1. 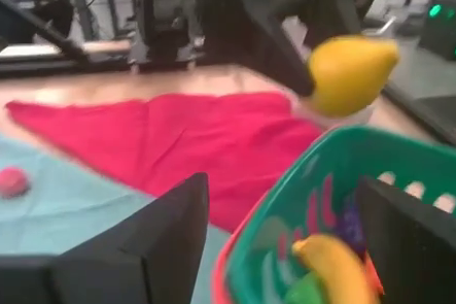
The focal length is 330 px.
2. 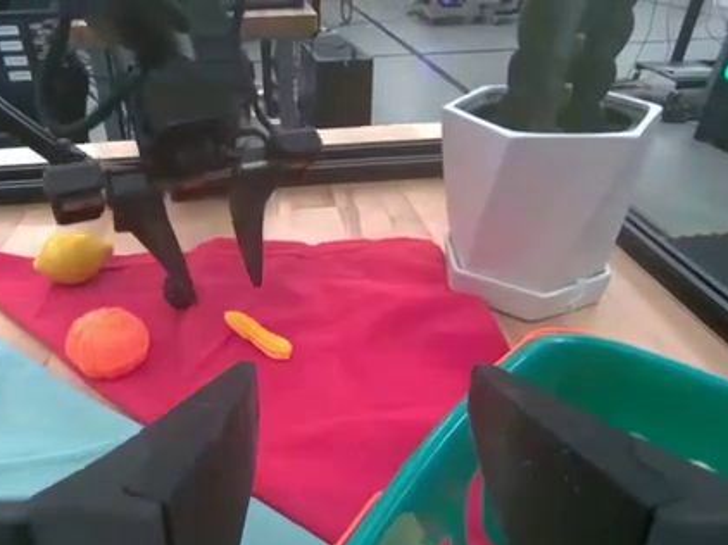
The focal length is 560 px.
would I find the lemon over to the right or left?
Left
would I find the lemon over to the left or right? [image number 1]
Right
